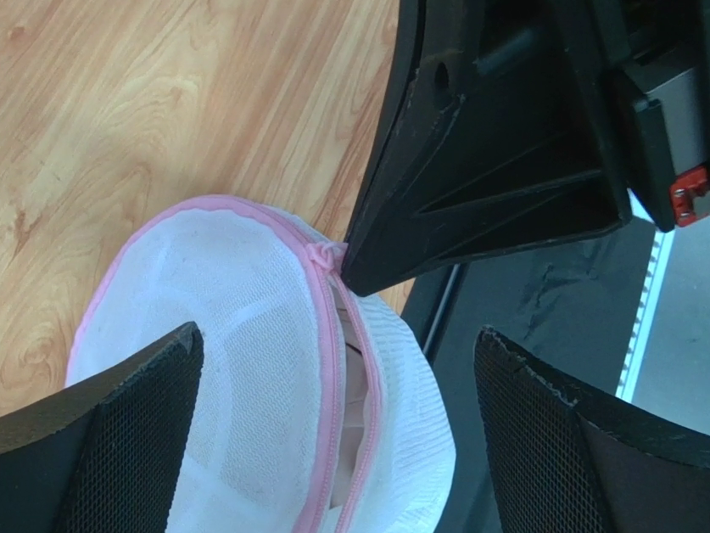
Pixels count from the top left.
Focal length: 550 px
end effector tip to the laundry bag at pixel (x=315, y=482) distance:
40 millimeters
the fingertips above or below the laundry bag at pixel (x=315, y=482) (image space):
above
